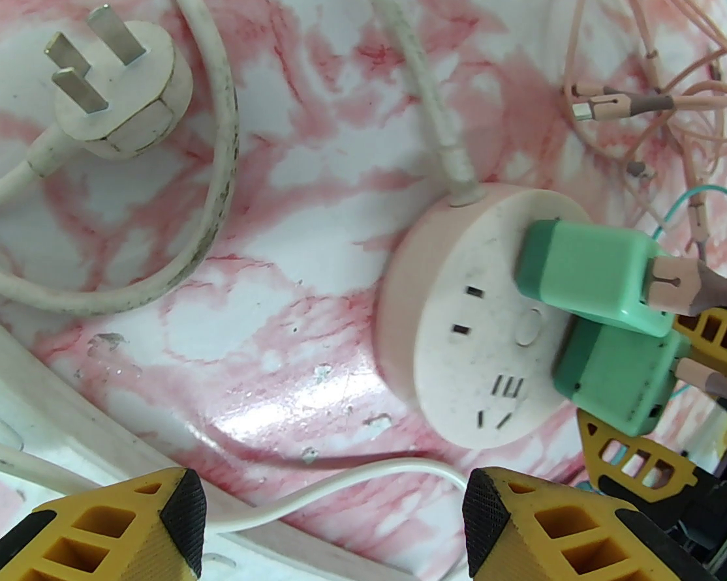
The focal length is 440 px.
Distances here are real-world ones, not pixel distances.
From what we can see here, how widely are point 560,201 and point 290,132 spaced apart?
3.81 inches

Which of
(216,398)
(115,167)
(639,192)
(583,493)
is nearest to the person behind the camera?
(583,493)

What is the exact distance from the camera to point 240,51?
0.115 meters

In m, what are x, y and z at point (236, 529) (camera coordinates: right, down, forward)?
(-0.039, 0.077, 0.121)

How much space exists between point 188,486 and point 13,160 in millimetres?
105

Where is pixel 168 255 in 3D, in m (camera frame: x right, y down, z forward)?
(-0.058, -0.010, 0.122)

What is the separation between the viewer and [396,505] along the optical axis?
190mm

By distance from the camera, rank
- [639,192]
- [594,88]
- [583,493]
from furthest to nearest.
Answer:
[639,192] → [594,88] → [583,493]

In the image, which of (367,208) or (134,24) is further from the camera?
(367,208)

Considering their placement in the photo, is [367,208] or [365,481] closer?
[367,208]

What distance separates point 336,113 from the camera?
0.133 metres

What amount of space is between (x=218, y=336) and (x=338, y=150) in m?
0.071

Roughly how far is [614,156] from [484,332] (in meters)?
0.135

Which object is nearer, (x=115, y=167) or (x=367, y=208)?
(x=115, y=167)

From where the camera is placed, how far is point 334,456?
16.7 centimetres

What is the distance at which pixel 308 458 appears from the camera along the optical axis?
0.162m

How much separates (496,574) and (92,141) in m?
0.130

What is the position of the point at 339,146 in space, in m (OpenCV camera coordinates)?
(-0.007, -0.046, 0.136)

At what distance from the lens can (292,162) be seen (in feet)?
0.430

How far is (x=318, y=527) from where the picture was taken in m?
0.175

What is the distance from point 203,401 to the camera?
0.455 ft

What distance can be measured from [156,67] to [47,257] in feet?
0.219

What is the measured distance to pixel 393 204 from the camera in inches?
5.88
